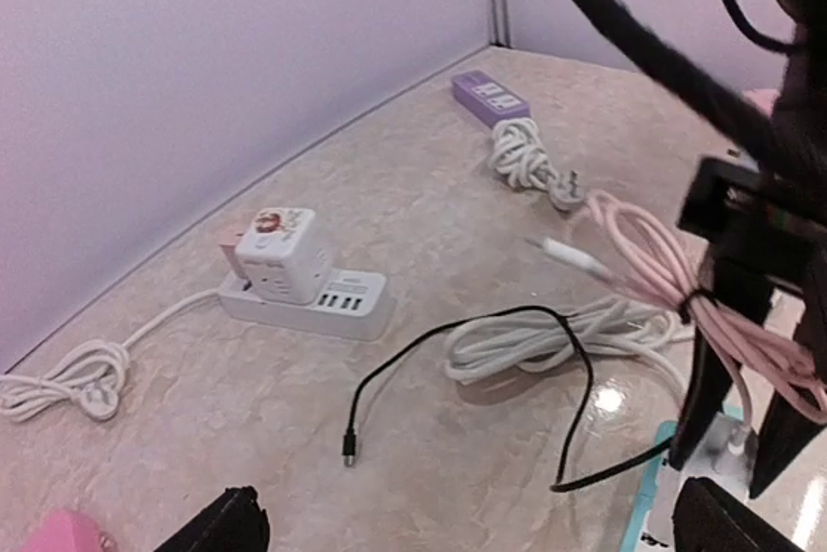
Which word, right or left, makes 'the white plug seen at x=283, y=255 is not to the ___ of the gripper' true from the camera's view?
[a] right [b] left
[a] right
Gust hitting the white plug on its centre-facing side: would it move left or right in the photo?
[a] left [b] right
[a] left
